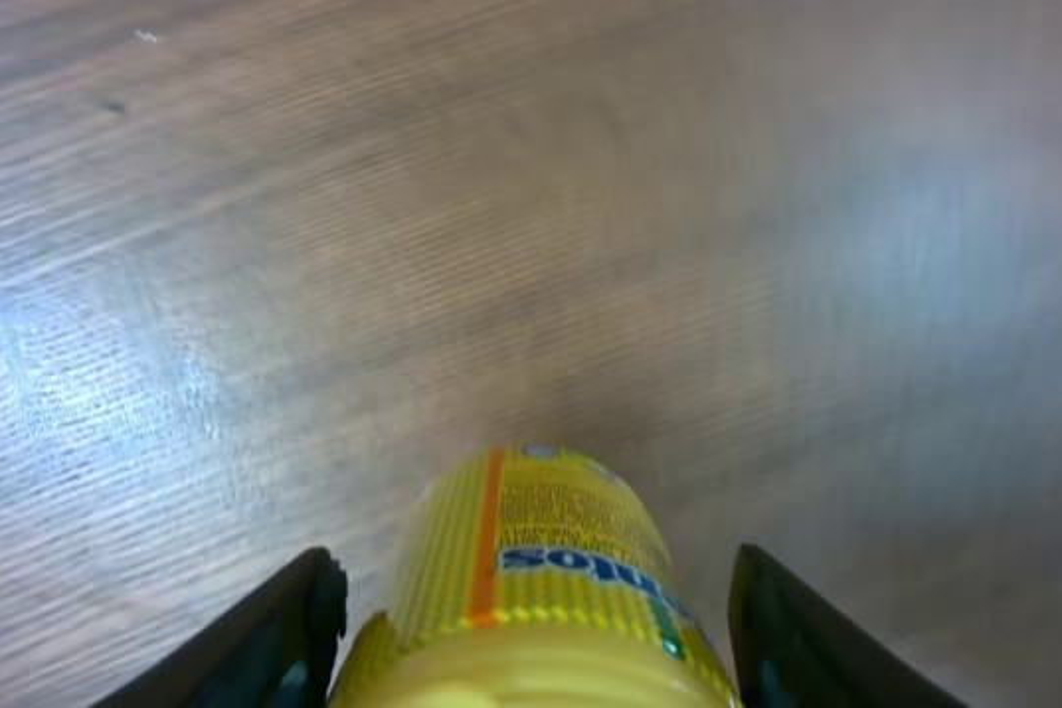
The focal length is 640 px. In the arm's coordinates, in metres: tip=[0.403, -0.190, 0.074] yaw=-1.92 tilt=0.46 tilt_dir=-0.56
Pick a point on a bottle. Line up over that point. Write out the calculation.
Bottle: at (536, 578)
Where the gripper would land: (530, 580)
Gap right in the picture ≈ -0.001 m
Gap up in the picture ≈ 0.006 m
Picture right, in the arm's axes = (cos(yaw), sin(yaw)) = (cos(-1.92), sin(-1.92)) = (-0.342, -0.940)
Picture up, in the arm's axes = (-sin(yaw), cos(yaw)) = (0.940, -0.342)
Move = gap right * picture right + gap up * picture up = -0.001 * (-0.342, -0.940) + 0.006 * (0.940, -0.342) = (0.006, -0.001) m
Goal = tip + move = (0.403, -0.190) + (0.006, -0.001) = (0.409, -0.191) m
Distance to move = sqrt(0.006^2 + (-0.001)^2) = 0.006 m
Lined up already (within 0.02 m)? 0.006 < 0.02, so yes
